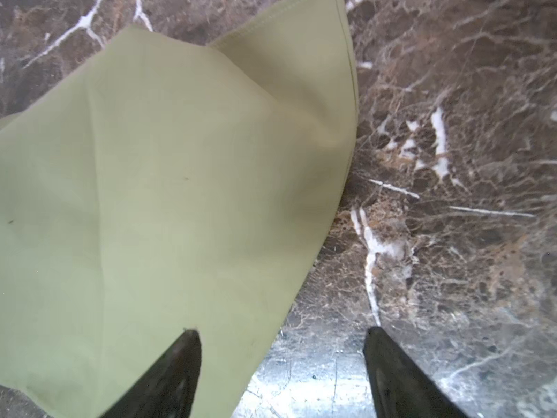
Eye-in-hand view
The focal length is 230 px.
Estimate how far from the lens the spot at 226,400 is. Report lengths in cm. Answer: about 17.5 cm
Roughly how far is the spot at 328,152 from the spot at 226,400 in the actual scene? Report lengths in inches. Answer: about 7.2 in
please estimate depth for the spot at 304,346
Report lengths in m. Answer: about 0.159 m
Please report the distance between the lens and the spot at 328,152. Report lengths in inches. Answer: about 6.1 in
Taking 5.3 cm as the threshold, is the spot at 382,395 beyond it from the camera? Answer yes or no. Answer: yes
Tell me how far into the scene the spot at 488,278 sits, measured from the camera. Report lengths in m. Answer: about 0.129 m
